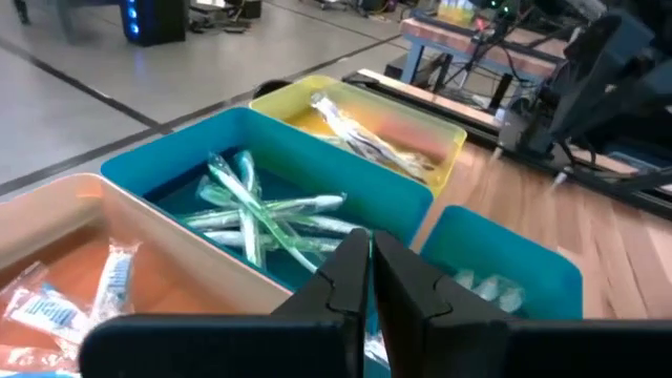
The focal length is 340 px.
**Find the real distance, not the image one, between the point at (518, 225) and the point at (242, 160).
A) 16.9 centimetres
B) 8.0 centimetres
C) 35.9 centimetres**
C)

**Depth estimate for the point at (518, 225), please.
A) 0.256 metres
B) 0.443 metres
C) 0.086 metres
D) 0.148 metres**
B)

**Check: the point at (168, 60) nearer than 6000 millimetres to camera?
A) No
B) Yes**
B)

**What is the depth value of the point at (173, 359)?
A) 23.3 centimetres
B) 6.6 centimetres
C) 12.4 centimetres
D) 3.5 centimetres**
D)

